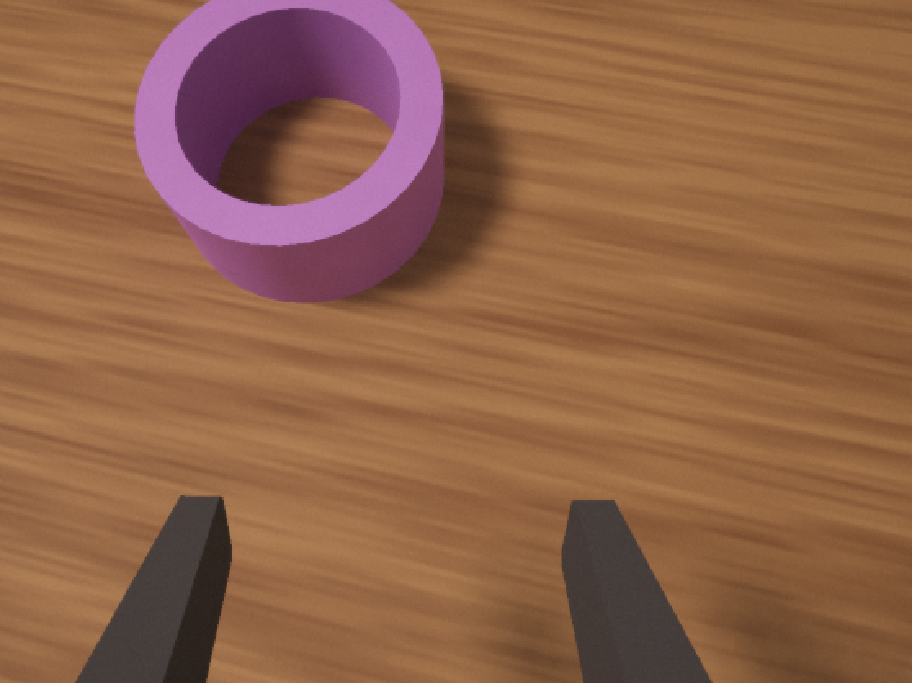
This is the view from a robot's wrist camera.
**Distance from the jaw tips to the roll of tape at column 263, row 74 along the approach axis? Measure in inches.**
Roughly 8.0 inches

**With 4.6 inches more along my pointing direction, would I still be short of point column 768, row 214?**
Yes

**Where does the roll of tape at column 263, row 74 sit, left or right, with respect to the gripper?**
Left

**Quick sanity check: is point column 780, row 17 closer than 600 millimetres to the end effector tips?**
Yes

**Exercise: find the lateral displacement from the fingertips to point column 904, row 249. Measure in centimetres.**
Right 18.2 centimetres

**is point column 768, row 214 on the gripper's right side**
Yes

